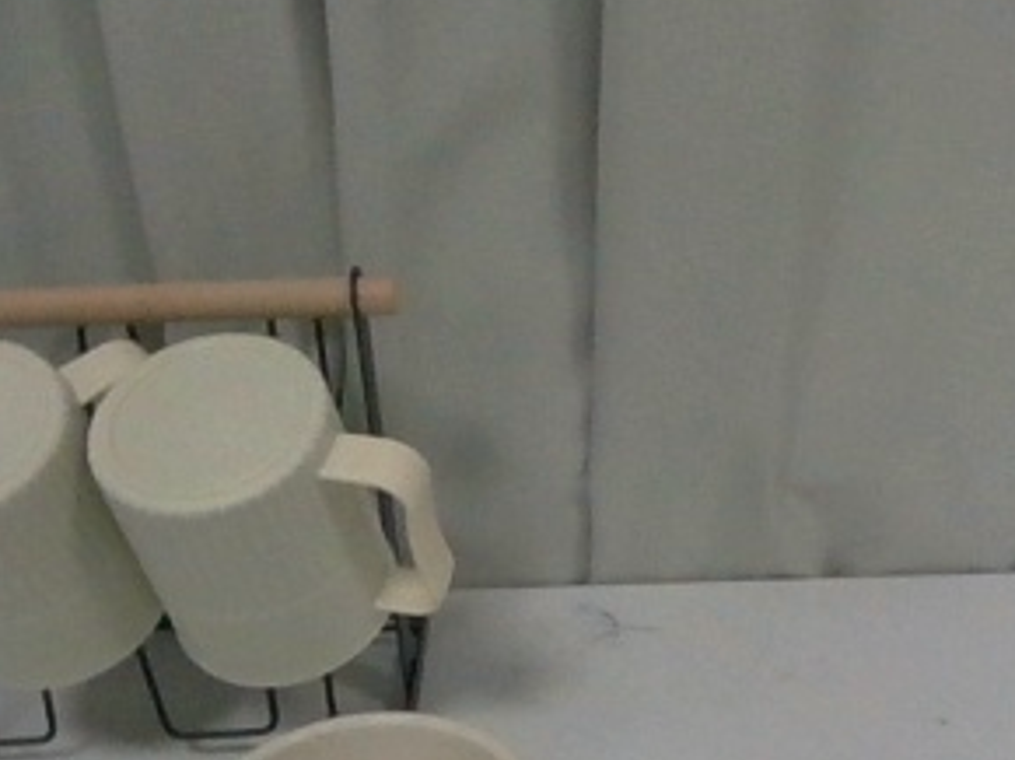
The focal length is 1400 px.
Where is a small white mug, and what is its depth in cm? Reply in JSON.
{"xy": [236, 481], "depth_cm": 40.9}
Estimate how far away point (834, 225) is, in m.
0.52
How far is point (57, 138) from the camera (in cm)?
50.3
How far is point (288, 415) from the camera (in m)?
0.42
